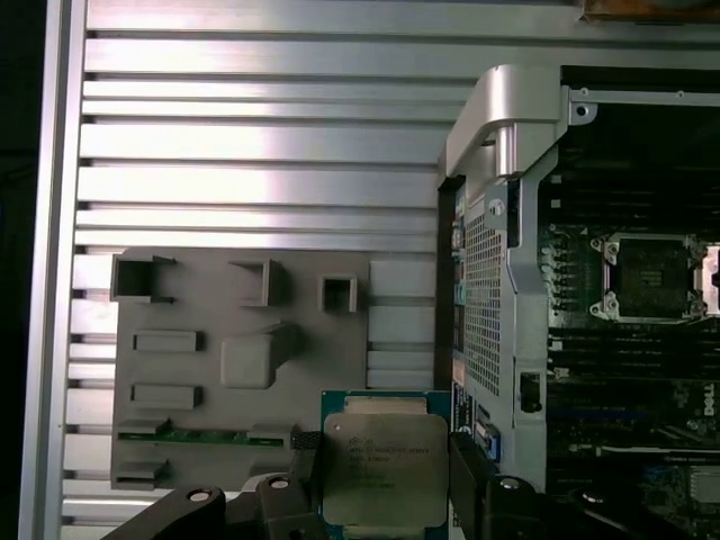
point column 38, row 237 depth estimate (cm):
39.7
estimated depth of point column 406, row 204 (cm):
39.8
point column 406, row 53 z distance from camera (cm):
40.4
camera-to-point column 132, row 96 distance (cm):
40.5
